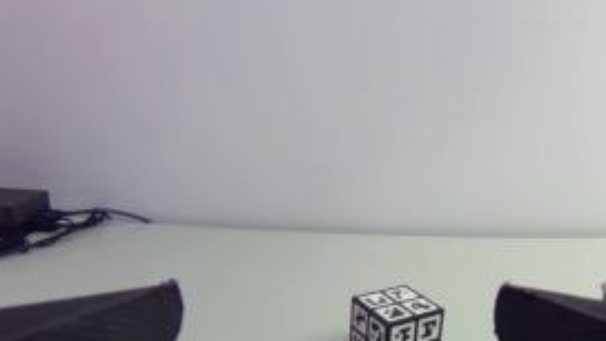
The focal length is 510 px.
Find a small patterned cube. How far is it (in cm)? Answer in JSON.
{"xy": [395, 317], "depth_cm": 40.7}
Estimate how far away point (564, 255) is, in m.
0.714
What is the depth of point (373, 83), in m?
0.776
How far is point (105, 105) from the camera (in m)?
0.800
